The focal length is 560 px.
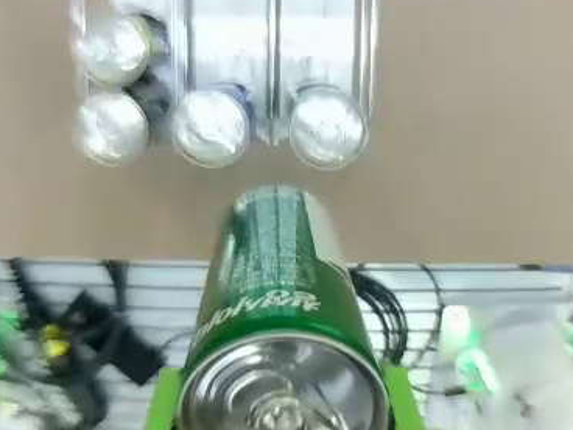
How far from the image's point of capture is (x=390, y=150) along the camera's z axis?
51.4 centimetres

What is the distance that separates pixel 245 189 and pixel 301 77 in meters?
0.117

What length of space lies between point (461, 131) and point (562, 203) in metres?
0.138

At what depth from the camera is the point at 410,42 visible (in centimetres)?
48.3

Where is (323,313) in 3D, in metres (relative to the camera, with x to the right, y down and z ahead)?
(0.008, 0.021, 0.121)

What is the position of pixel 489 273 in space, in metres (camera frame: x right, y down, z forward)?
(0.270, 0.077, 0.718)

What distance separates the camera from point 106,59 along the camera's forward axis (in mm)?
363

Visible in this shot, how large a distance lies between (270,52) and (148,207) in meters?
0.185

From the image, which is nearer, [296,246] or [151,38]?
[296,246]

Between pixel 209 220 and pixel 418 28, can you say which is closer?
pixel 418 28

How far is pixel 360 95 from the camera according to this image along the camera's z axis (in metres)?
0.496

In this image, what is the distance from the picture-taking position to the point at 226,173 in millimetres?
520

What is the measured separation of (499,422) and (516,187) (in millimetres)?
326

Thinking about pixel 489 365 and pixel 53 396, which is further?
pixel 53 396

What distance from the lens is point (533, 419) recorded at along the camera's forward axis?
1.878ft

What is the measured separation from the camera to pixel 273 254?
0.152 m

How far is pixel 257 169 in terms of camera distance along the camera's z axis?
518 millimetres

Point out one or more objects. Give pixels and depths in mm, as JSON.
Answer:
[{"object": "green can", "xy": [277, 348], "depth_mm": 112}]
